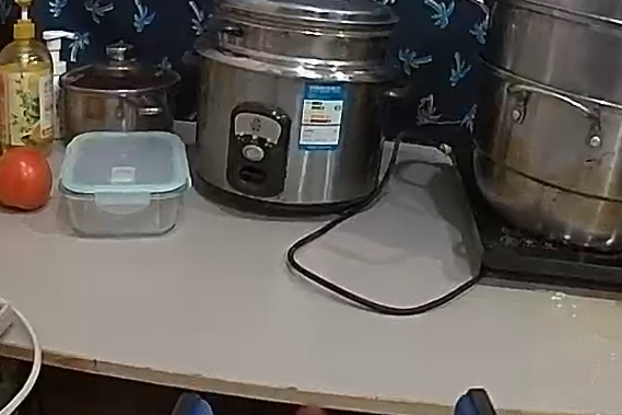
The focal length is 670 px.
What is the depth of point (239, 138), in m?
0.767
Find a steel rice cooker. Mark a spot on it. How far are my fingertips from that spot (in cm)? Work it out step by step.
Where the fingertips would meet: pixel (329, 406), depth ≈ 13.1 cm
Steel rice cooker: pixel (295, 56), depth ≈ 73.9 cm
Ahead = object depth − fingertip depth = 73.9 − 13.1 = 60.8 cm
Right of the fingertips ≈ -3.9 cm
Down from the fingertips ≈ -23.0 cm
Total distance = √(ahead² + right² + down²) = √(60.8² + (-3.9)² + (-23.0)²) = 65.1 cm
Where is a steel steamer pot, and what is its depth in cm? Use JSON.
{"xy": [605, 46], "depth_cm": 62.2}
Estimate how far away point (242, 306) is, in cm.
63.7
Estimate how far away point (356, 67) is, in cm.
76.6
